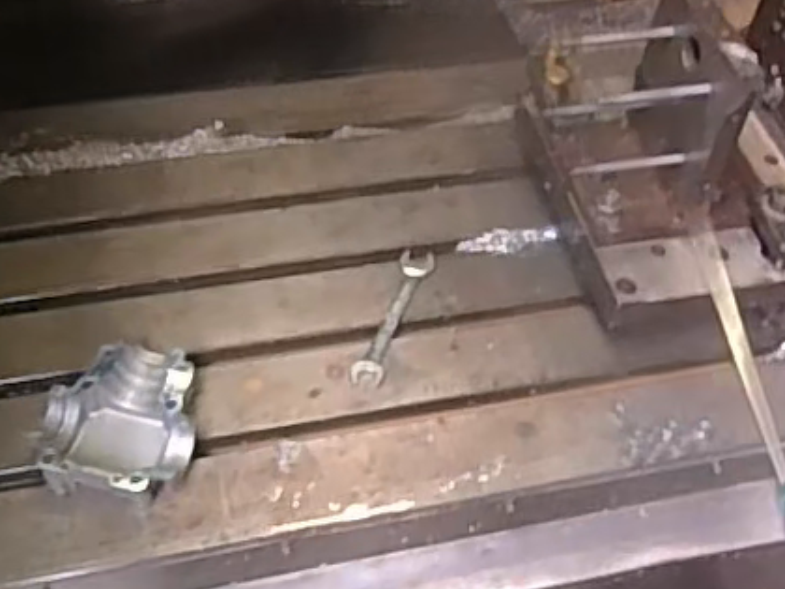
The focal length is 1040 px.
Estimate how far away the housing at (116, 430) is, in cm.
95.0
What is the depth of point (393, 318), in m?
1.052
